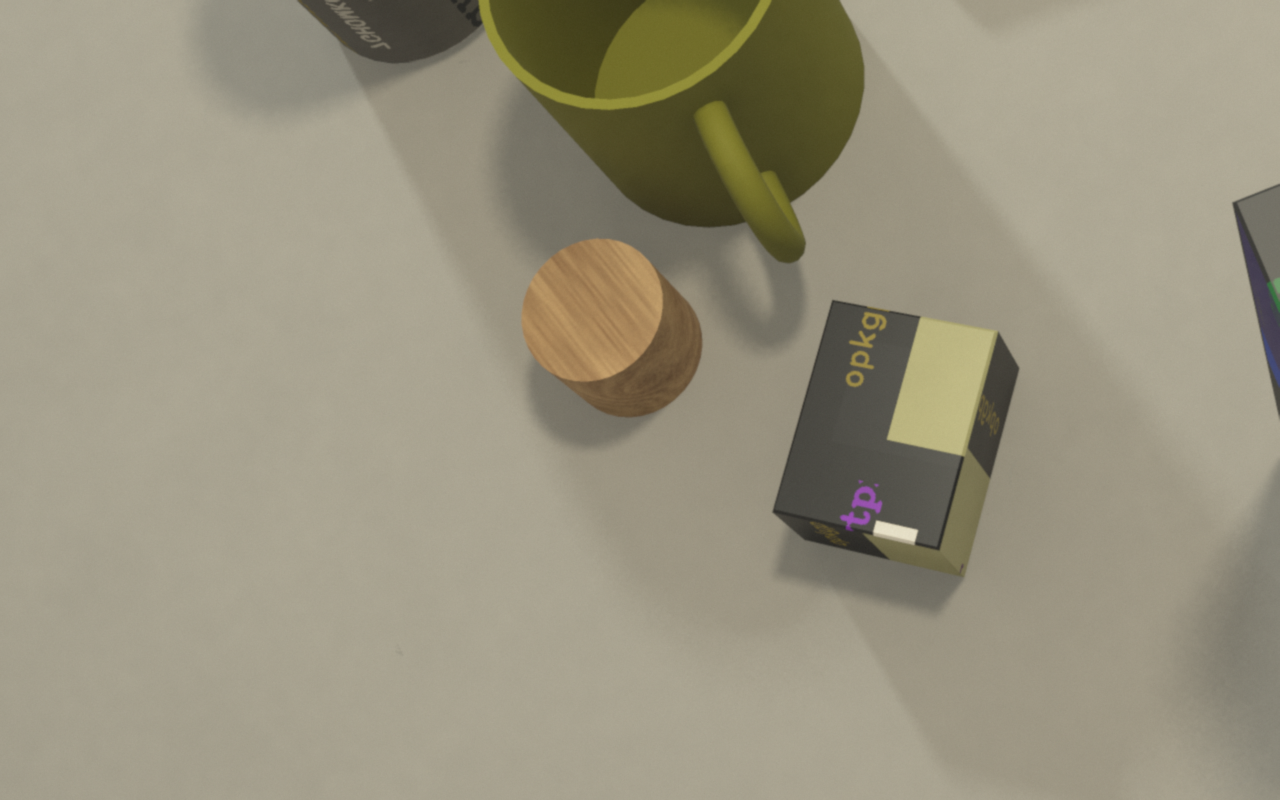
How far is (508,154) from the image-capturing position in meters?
0.708

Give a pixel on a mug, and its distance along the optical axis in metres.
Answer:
(675,129), 0.608 metres

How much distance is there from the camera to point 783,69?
0.612 metres

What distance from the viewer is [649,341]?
0.631 meters

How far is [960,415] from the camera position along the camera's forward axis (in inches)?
23.50

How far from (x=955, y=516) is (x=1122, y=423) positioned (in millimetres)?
60

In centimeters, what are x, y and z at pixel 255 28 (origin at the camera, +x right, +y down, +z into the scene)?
(-13.1, -12.7, 75.4)

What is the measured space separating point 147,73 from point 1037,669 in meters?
0.371

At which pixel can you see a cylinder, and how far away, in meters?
(612, 328), 0.636 meters

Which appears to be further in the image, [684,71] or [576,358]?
[684,71]

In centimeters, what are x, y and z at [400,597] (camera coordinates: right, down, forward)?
(-7.3, 6.1, 67.7)

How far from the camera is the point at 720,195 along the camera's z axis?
65.3 cm

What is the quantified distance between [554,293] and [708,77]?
90 millimetres

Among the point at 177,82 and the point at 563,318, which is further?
the point at 177,82

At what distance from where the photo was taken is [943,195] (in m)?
0.656

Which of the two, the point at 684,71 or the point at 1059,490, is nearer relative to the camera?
the point at 1059,490

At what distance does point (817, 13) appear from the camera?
0.622 metres

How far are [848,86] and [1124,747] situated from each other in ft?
0.685

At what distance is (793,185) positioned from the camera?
2.174 ft
